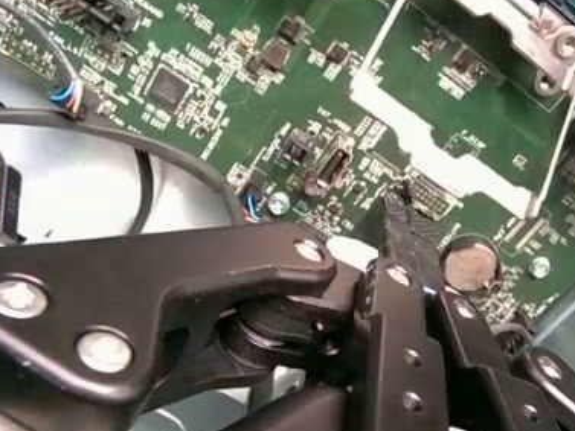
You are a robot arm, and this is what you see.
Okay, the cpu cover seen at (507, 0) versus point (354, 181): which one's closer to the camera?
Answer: The cpu cover seen at (507, 0).
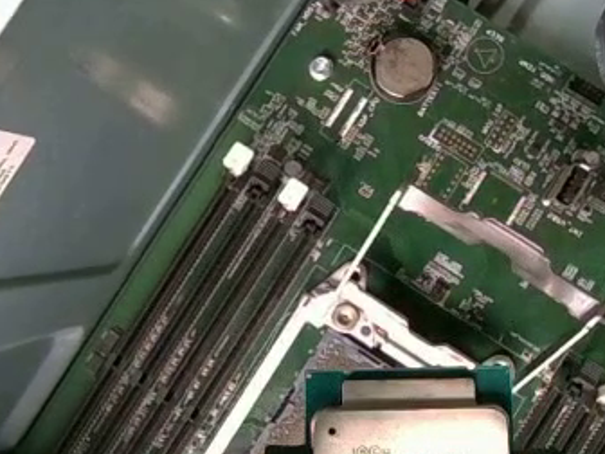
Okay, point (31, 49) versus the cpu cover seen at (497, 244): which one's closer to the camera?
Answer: Point (31, 49).
